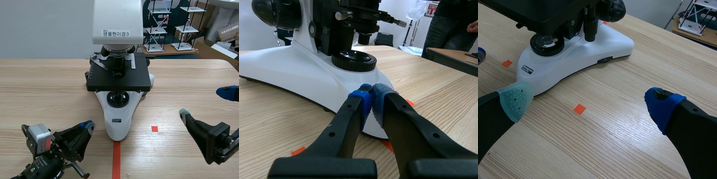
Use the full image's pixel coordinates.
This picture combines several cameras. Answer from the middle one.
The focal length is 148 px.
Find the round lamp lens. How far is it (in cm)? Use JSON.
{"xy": [354, 58], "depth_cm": 19.1}
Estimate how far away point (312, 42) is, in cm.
22.8
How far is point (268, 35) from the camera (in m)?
1.19
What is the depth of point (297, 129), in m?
0.18
